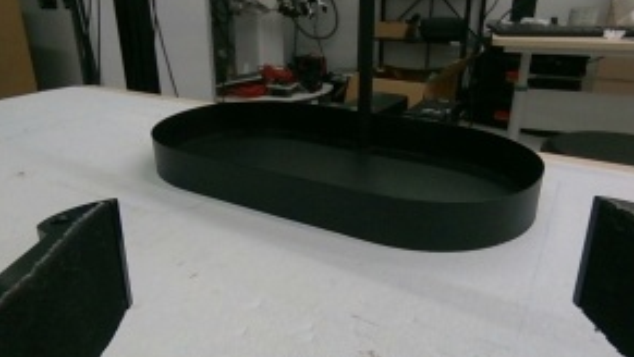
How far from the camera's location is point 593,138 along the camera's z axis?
3.599ft

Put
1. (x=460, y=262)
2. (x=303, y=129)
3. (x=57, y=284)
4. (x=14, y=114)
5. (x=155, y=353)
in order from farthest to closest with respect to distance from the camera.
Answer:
(x=14, y=114) → (x=303, y=129) → (x=460, y=262) → (x=155, y=353) → (x=57, y=284)

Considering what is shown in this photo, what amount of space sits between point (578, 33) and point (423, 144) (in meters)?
1.221

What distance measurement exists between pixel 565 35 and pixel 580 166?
3.822 feet

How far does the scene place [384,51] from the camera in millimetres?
3223

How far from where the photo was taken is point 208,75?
265.1 cm

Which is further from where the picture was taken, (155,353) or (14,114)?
(14,114)

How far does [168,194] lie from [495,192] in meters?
0.224

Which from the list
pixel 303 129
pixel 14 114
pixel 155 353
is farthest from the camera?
pixel 14 114

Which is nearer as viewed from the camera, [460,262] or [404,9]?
[460,262]

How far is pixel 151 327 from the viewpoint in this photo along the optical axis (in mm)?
195

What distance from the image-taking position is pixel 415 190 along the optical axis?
32.8cm

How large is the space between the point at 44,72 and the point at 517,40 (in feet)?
6.318

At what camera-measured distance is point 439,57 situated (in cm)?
310.3

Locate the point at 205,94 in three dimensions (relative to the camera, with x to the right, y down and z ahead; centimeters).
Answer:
(-63.0, -47.3, 267.9)

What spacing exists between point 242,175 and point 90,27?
145.9cm

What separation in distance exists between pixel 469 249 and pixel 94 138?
36.7 cm

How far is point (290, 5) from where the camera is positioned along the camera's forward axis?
307.6cm

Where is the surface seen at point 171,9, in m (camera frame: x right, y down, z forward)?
(-0.735, -0.848, 2.384)

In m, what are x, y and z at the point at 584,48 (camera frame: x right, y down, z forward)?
(0.710, -0.343, 1.291)

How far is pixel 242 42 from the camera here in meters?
3.104

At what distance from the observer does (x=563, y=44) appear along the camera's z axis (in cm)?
131.2

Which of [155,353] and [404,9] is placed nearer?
[155,353]
